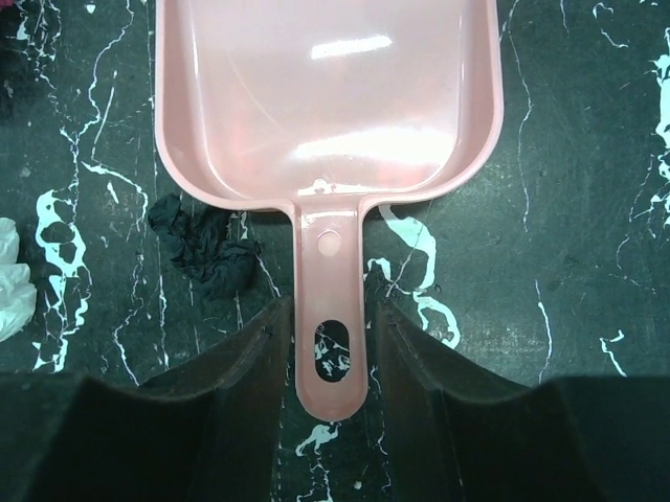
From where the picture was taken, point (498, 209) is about 0.184 m away.
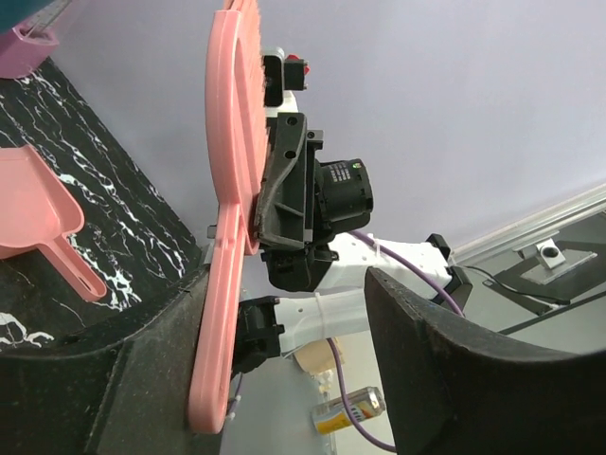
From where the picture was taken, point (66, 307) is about 0.401 m away.
